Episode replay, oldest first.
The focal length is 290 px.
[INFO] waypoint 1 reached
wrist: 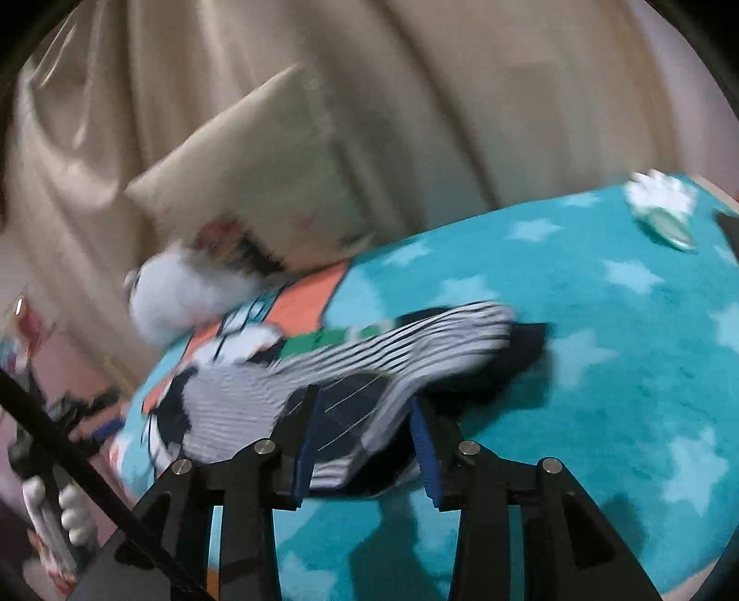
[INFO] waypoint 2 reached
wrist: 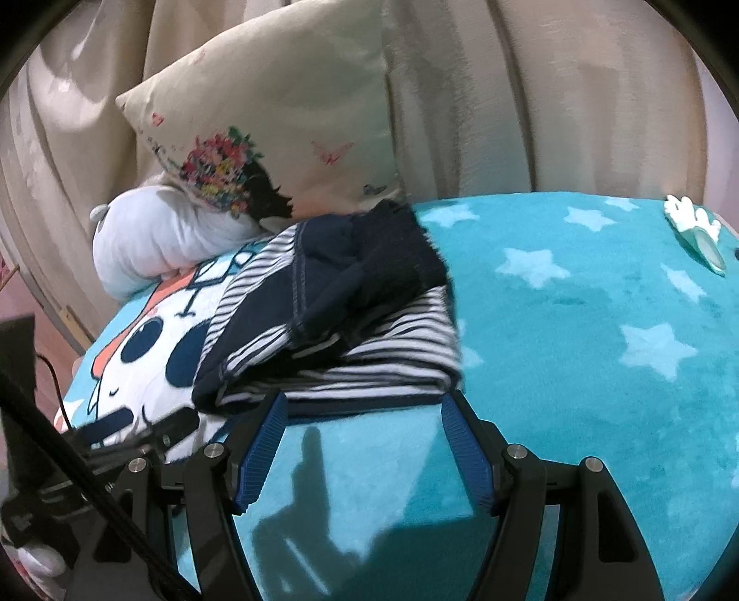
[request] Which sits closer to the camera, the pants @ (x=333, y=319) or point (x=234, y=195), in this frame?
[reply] the pants @ (x=333, y=319)
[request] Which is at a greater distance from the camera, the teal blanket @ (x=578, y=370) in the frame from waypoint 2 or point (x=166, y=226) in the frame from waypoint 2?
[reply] point (x=166, y=226) in the frame from waypoint 2
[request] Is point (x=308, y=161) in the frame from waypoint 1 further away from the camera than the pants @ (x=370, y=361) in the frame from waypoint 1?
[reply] yes
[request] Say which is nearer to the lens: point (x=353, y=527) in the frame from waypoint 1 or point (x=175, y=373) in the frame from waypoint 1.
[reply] point (x=353, y=527) in the frame from waypoint 1
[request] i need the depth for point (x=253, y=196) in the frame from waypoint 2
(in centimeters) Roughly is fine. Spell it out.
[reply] thirty centimetres
